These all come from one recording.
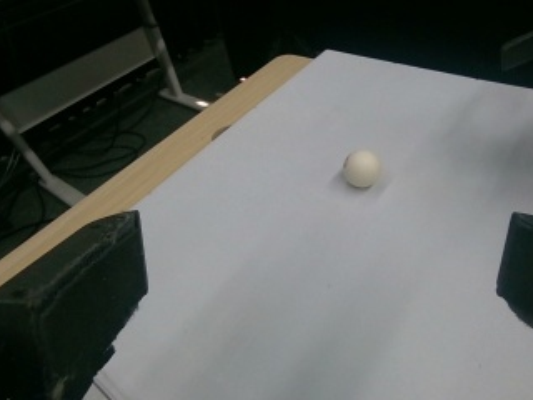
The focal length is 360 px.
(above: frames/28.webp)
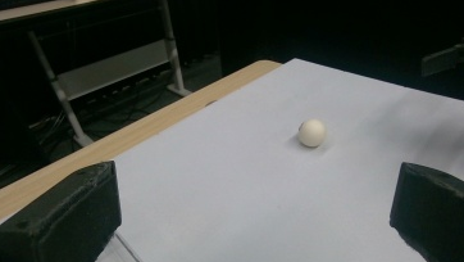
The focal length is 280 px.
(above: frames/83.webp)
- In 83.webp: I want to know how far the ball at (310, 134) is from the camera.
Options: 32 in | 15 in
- 15 in
